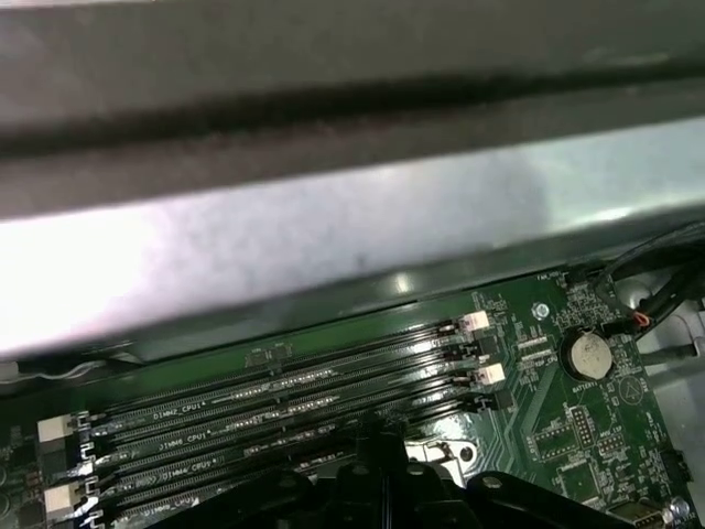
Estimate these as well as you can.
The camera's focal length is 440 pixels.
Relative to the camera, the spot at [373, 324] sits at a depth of 178 mm.
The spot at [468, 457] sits 174 mm from the camera.
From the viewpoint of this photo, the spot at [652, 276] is 229 mm away.
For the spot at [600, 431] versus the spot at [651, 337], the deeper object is the spot at [651, 337].
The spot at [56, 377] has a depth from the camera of 148 mm.
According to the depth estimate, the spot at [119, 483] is 146 mm from the camera.
